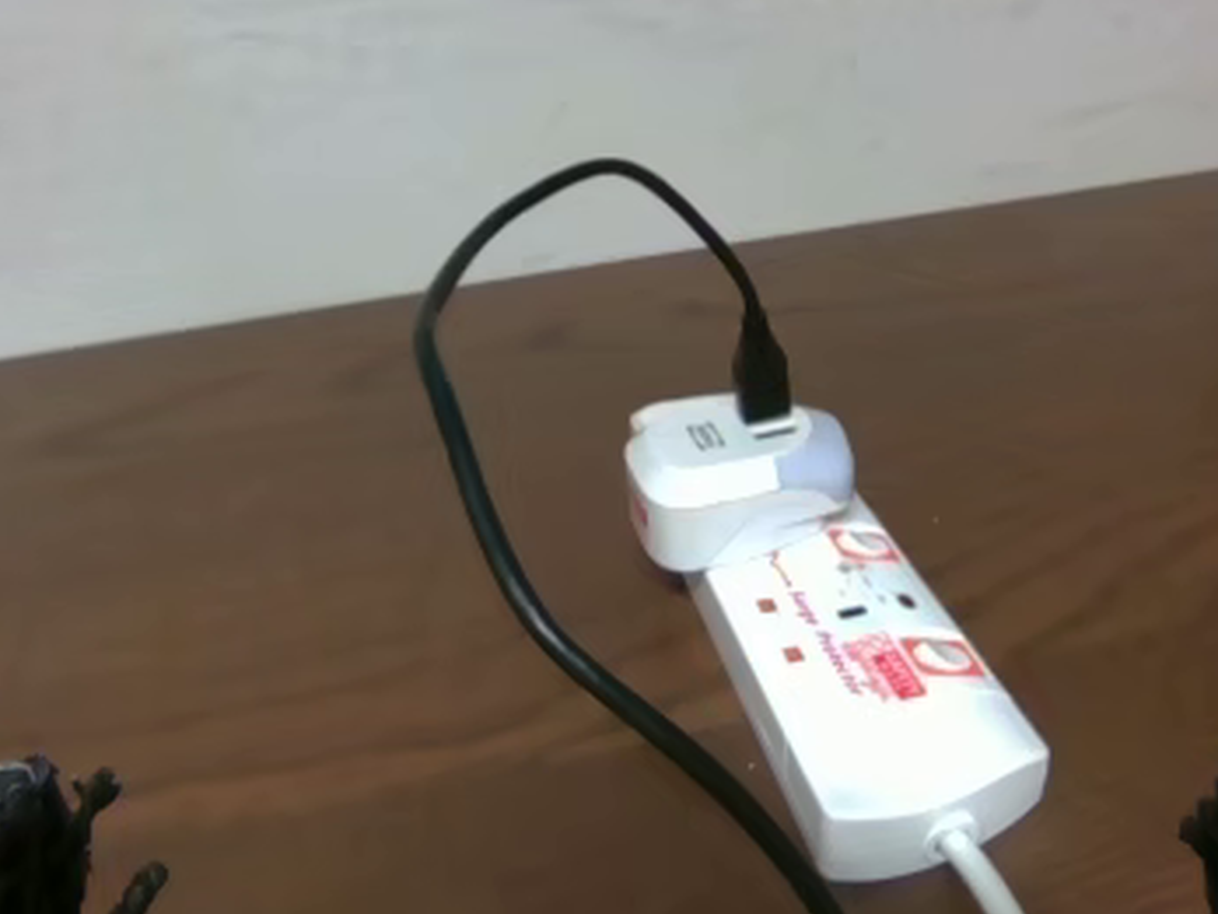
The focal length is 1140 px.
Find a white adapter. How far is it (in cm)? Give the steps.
Position in the image: (740, 485)
Endpoints: (632, 496), (848, 453)
Size in the image = sqrt((848 - 632)^2 + (496 - 453)^2) = 220 px
True size ≈ 6.8 cm
Depth = focal length * true size / size in the image = 1140 * 6.8 / 220 = 35.2 cm
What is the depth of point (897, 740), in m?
0.283
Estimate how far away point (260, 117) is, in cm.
55.4
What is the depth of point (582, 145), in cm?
59.8
